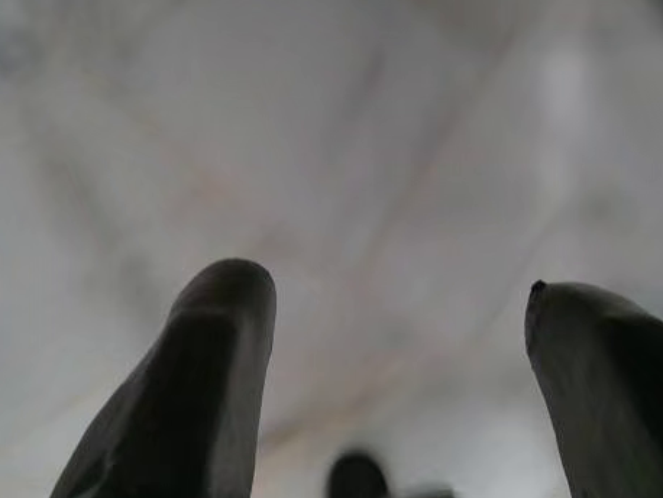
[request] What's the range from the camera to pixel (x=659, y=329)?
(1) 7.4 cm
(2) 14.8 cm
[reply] 1
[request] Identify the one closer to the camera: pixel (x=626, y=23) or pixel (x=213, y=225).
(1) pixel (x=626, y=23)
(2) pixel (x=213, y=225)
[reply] 2
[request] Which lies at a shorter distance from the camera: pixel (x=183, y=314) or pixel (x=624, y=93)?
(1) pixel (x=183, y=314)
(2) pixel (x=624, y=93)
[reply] 1
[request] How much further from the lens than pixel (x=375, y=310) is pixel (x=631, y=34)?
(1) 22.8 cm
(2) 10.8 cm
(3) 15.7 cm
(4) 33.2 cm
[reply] 3
